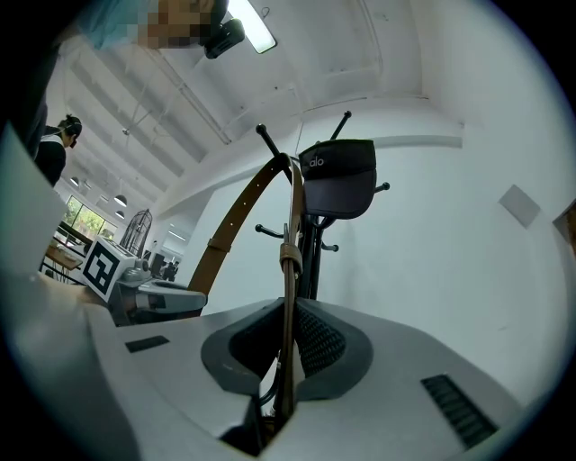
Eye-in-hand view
- Is the point at (x=287, y=152) more remote from the camera than the point at (x=278, y=271)?
= Yep
- Is the point at (x=379, y=203) more remote from the camera than the point at (x=396, y=121)?
= Nope
- Is the point at (x=400, y=216) more remote from the camera than the point at (x=239, y=127)?
= Nope
- How far into the scene is the point at (x=375, y=220), counting from the camera in centimetres?
= 53.2
- what's the real distance the point at (x=287, y=152) to the point at (x=396, y=121)
Report lengths in centimetres.
= 92.2
